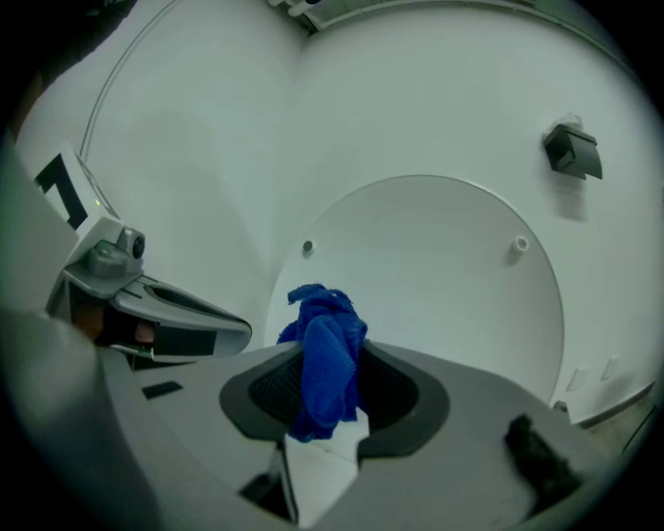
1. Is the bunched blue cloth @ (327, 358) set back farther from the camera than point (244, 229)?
no
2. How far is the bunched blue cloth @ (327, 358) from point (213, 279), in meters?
My estimate is 0.571 m.
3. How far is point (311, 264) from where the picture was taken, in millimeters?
Depth: 218 mm.
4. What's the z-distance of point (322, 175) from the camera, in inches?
About 20.9 in from the camera.
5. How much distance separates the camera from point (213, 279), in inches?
Estimated at 18.3 in.
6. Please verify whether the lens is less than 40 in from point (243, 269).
yes
